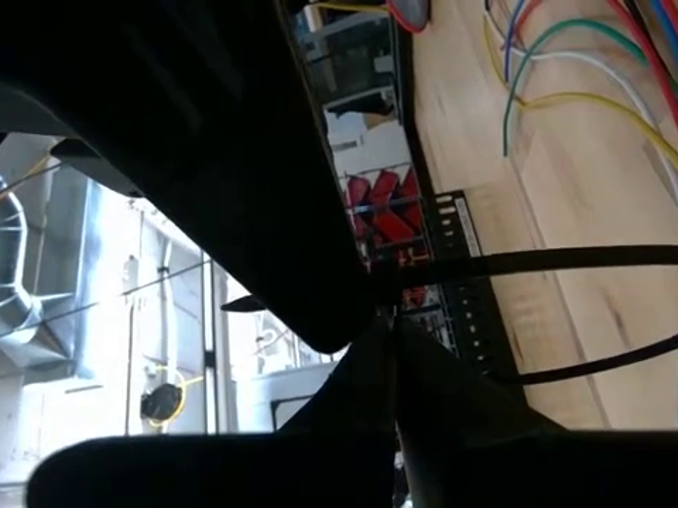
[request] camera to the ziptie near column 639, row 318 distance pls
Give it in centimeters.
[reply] Approximately 17.6 centimeters.
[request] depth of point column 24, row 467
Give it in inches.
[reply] Approximately 90.0 inches.
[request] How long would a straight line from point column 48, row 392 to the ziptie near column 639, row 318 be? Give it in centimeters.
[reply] Approximately 291.2 centimeters.
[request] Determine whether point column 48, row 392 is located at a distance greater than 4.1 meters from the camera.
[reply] No.
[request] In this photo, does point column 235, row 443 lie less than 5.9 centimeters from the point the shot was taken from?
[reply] Yes.
